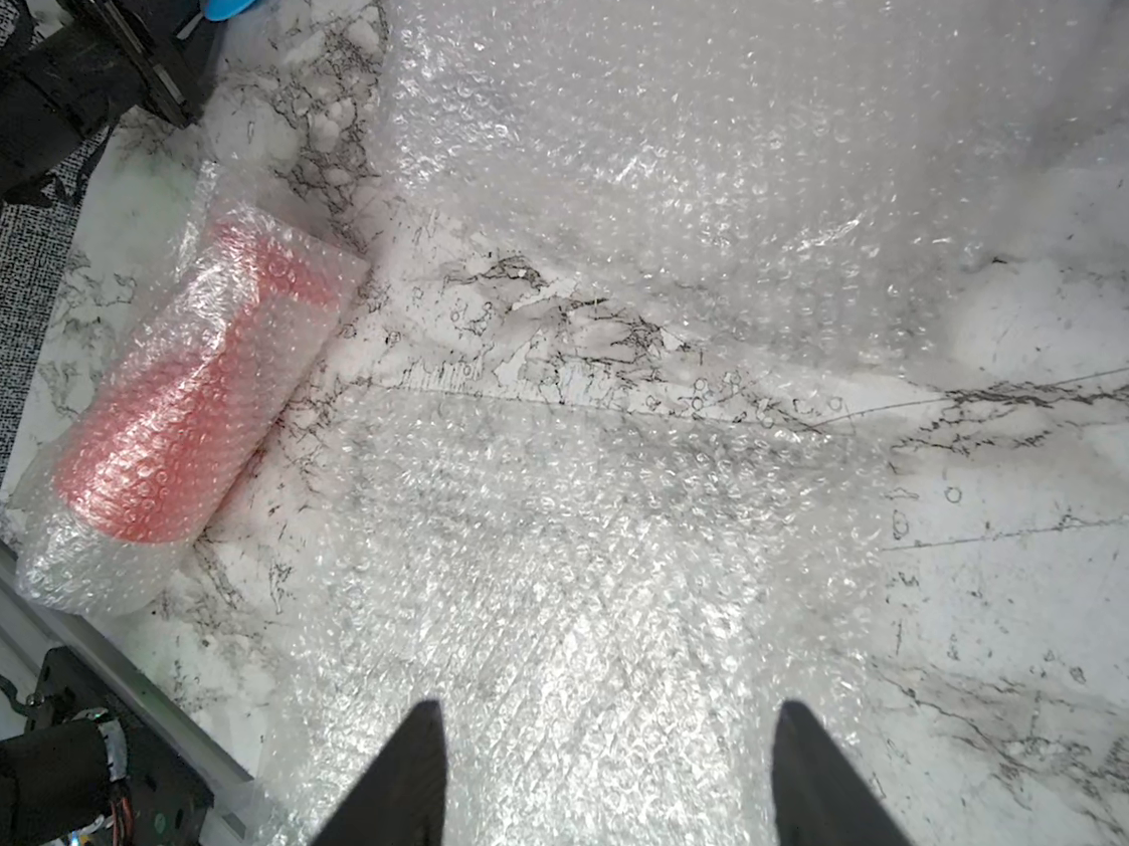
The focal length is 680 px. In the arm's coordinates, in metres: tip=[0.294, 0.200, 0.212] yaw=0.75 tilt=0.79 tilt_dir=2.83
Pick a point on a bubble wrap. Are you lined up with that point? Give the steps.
Bubble wrap: pixel (605, 575)
Going straight down, the gripper lands at: (834, 603)
Error right in the image ≈ -0.105 m
Error up in the image ≈ 0.006 m
Image right, in the arm's axes = (cos(yaw), sin(yaw)) = (cos(0.75), sin(0.75)) = (0.732, 0.682)
Image up, in the arm's axes = (-sin(yaw), cos(yaw)) = (-0.682, 0.732)
Move = error right × image right + error up × image up = -0.105 × (0.732, 0.682) + 0.006 × (-0.682, 0.732) = (-0.081, -0.067) m
New position = tip + move = (0.294, 0.200) + (-0.081, -0.067) = (0.213, 0.133) m
Distance to move = √((-0.081)² + (-0.067)²) = 0.105 m
Lined up (within 0.02 m)? 0.105 ≥ 0.02, so no
